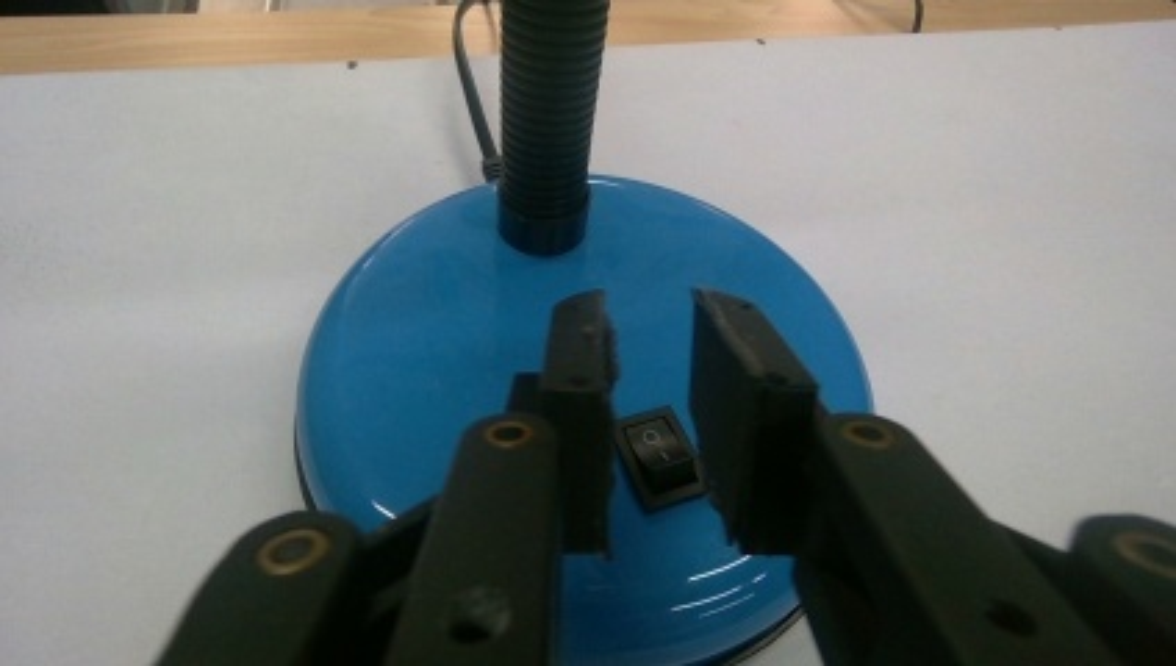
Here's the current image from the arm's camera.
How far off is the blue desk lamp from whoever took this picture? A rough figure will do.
Roughly 14 centimeters from the viewpoint.

